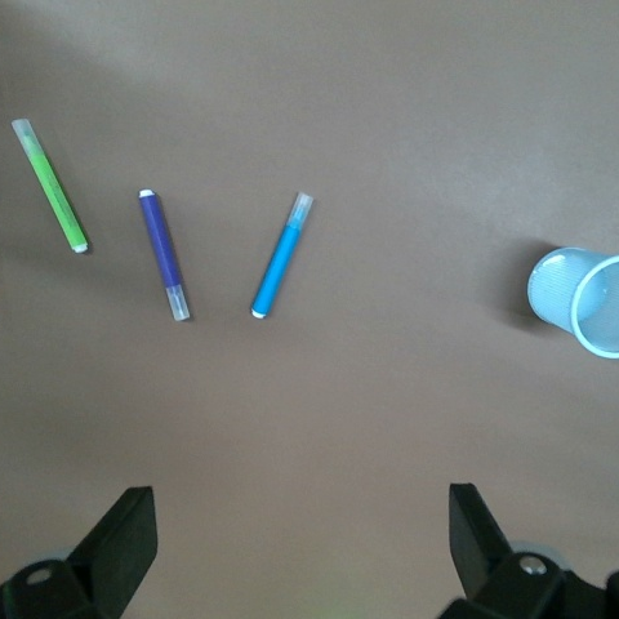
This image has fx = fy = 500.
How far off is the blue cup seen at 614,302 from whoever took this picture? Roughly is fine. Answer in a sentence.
The estimated depth of the blue cup seen at 614,302 from the camera is 486 millimeters.
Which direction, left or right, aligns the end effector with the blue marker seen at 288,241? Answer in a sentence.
With respect to the fingers, the blue marker seen at 288,241 is located on the left.
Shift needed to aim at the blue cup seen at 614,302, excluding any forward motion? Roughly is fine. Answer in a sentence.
The sideways and vertical offset from the gripper's axis to the blue cup seen at 614,302 is 287 millimeters right and 31 millimeters up.
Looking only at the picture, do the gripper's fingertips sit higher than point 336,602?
Yes.
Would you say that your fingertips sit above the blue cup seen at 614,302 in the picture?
No.
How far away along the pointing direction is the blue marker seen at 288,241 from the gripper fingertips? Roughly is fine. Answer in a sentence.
In the gripper's forward direction, the gap from the tips to the blue marker seen at 288,241 measures 338 millimeters.
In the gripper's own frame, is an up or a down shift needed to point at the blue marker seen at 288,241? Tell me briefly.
It's up.
